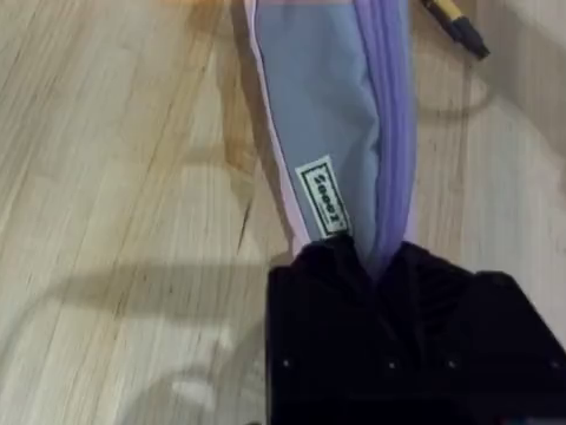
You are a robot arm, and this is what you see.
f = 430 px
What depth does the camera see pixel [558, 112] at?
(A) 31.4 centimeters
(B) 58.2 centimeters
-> (A) 31.4 centimeters
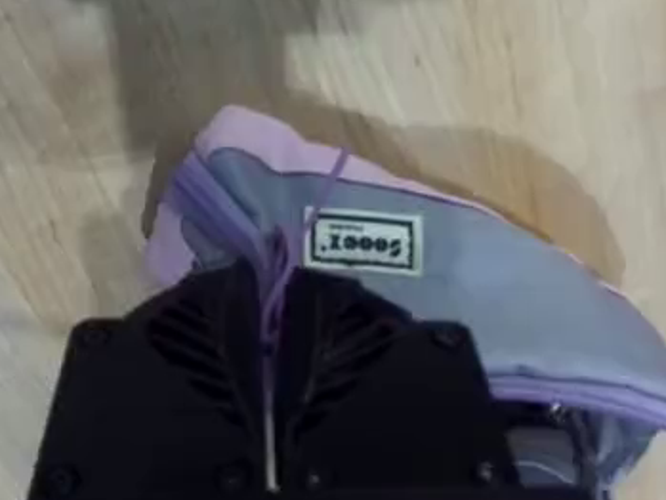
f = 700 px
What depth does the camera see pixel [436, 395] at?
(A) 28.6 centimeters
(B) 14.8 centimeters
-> (B) 14.8 centimeters
